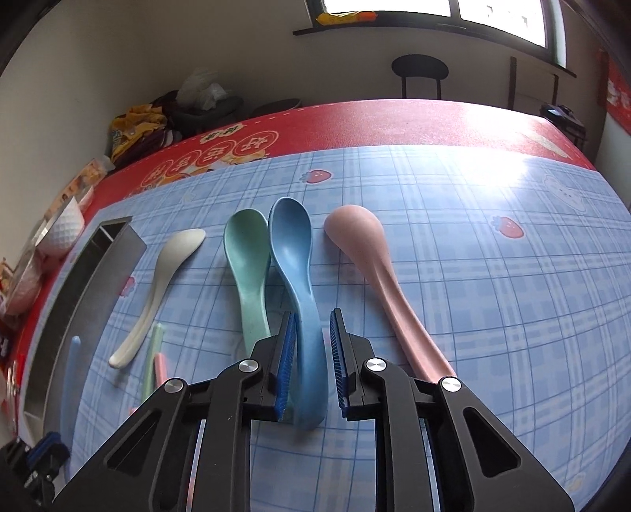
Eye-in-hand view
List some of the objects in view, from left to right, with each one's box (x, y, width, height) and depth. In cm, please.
- white plastic spoon: [108, 229, 97, 140]; 18.6 cm
- yellow cloth: [110, 104, 57, 59]; 65.9 cm
- clear plastic bag: [176, 68, 41, 40]; 75.3 cm
- green plastic spoon: [224, 209, 47, 147]; 17.1 cm
- black chair: [250, 98, 52, 21]; 88.8 cm
- blue plastic spoon: [269, 197, 59, 233]; 16.1 cm
- pink plastic spoon: [324, 205, 132, 178]; 15.0 cm

